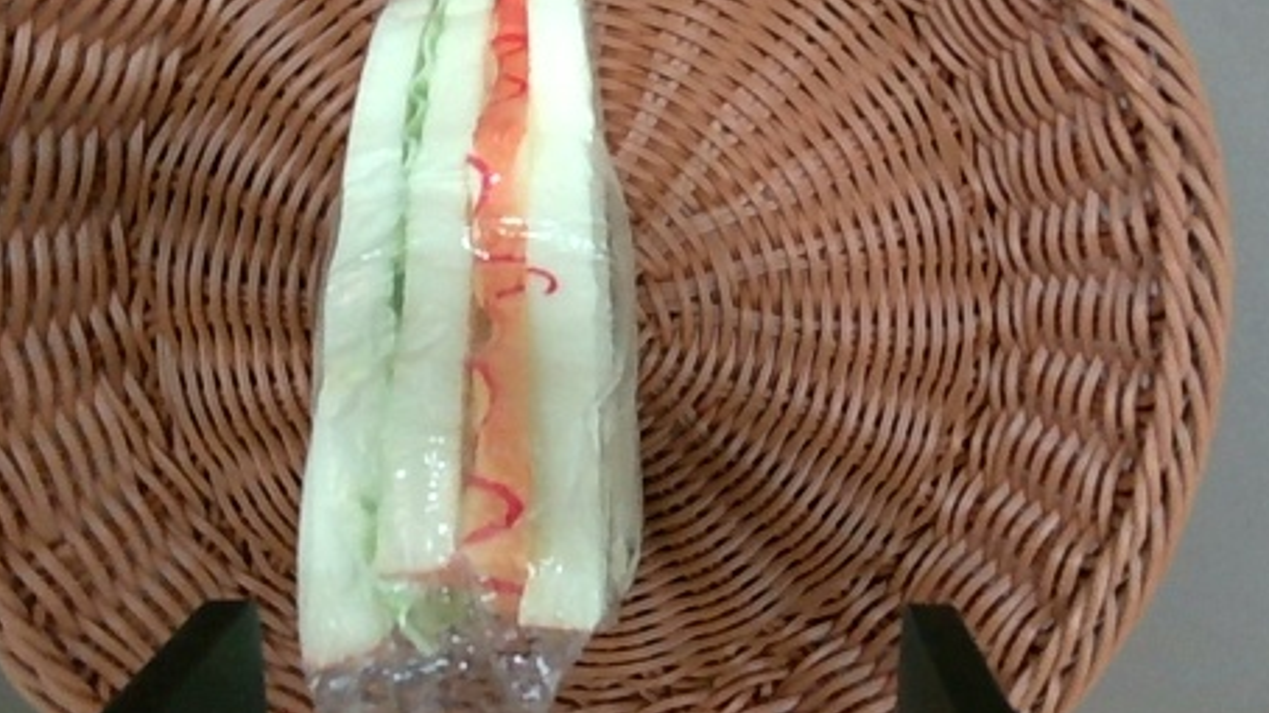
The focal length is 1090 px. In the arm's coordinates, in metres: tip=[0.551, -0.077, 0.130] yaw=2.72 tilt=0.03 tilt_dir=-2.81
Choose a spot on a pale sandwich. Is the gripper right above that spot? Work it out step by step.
Pale sandwich: pixel (468, 345)
Spot straight below the gripper: (590, 610)
Error right in the image ≈ -0.021 m
Error up in the image ≈ 0.038 m
Image right, in the arm's axes = (cos(yaw), sin(yaw)) = (cos(2.72), sin(2.72)) = (-0.912, 0.409)
Image up, in the arm's axes = (-sin(yaw), cos(yaw)) = (-0.409, -0.912)
Move = error right × image right + error up × image up = -0.021 × (-0.912, 0.409) + 0.038 × (-0.409, -0.912) = (0.004, -0.043) m
New position = tip + move = (0.551, -0.077) + (0.004, -0.043) = (0.555, -0.120) m
Length of the move = √(0.004² + (-0.043)²) = 0.043 m
Lined up (within 0.02 m)? 0.043 ≥ 0.02, so no
